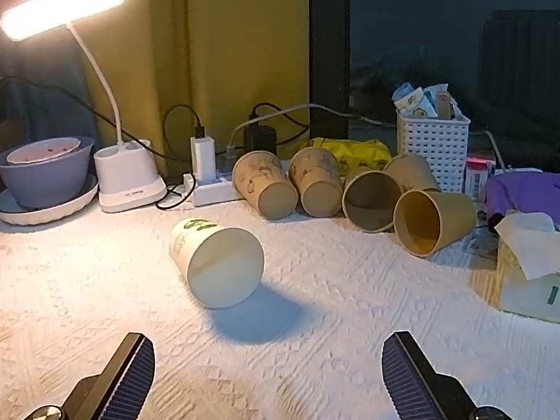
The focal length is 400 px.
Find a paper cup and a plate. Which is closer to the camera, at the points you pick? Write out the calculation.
Paper cup: at (218, 261), depth ≈ 32.1 cm
Plate: at (5, 207), depth ≈ 49.3 cm
Compare the depths: 32.1 < 49.3
Answer: paper cup
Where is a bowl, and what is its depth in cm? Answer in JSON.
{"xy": [44, 184], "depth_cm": 48.1}
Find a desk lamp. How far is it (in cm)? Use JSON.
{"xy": [126, 169], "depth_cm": 55.2}
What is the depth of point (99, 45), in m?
0.48
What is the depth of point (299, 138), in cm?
61.6
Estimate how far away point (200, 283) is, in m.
0.32
